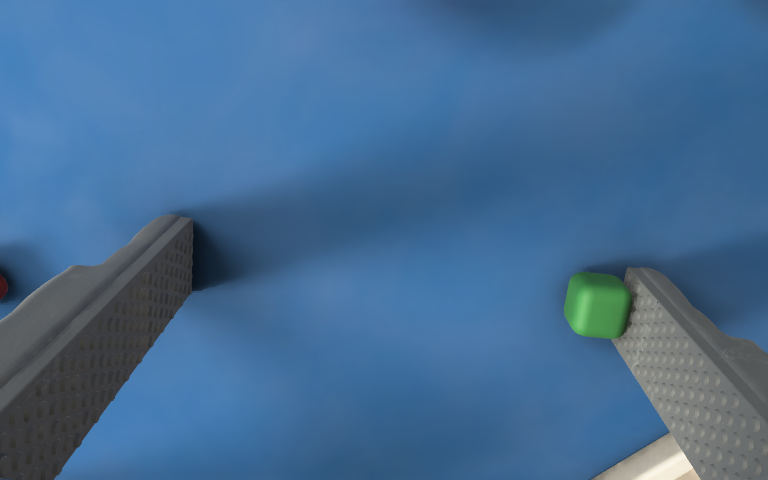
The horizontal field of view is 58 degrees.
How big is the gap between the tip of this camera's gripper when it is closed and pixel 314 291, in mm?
28

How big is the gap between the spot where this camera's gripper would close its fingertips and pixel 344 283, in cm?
1.9

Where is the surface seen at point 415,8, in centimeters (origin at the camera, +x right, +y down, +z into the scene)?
(0.8, -6.1, 18.3)

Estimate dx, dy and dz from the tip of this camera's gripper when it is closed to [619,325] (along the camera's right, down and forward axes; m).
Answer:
(0.059, 0.012, -0.014)

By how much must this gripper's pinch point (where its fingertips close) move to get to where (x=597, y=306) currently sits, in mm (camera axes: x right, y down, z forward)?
(52, 7, -16)

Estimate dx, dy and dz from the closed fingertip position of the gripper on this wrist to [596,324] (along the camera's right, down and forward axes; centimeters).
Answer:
(5.2, 1.2, -1.4)

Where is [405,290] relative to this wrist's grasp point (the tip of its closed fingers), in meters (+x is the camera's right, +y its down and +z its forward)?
(0.000, 0.003, 0.001)

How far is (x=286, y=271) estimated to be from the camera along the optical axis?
0.208 m

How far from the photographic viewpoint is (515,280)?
207mm

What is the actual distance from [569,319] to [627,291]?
0.018 m

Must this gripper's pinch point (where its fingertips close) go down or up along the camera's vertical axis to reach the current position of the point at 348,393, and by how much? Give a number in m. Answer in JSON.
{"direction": "down", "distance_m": 0.037}

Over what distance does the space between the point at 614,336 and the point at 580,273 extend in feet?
0.066

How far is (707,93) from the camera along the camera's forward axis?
0.618ft

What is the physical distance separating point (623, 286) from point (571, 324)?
0.018m

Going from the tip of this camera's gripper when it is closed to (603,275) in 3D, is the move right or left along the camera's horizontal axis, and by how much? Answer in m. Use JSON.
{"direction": "right", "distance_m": 0.057}

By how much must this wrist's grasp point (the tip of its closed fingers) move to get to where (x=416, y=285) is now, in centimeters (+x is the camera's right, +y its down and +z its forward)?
(0.3, 0.2, 0.1)

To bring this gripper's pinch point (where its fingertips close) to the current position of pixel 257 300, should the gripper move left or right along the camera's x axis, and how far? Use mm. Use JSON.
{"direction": "left", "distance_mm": 45}

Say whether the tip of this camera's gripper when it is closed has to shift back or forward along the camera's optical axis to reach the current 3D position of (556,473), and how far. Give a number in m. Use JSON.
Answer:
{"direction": "forward", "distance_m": 0.021}

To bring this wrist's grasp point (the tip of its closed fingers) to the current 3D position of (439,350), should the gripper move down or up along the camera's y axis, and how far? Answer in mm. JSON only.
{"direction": "down", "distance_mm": 22}

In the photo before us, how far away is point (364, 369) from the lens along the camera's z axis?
218mm
